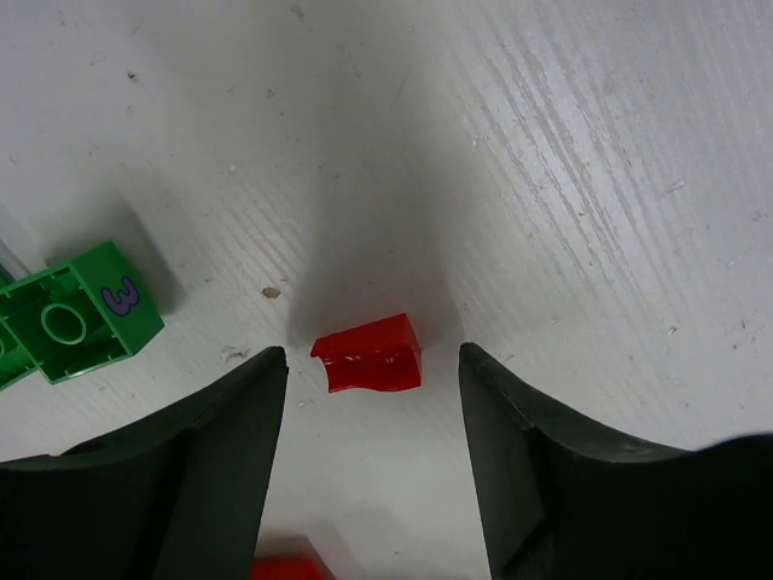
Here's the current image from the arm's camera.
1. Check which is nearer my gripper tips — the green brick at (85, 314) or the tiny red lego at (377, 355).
The tiny red lego.
